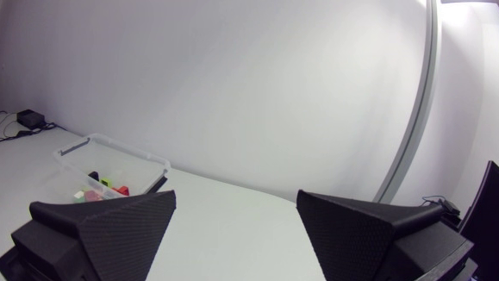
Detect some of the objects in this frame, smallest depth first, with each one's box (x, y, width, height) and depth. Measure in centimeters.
- red object: [84, 190, 18, 12], 33.4 cm
- clear plastic bin: [53, 134, 118, 68], 47.8 cm

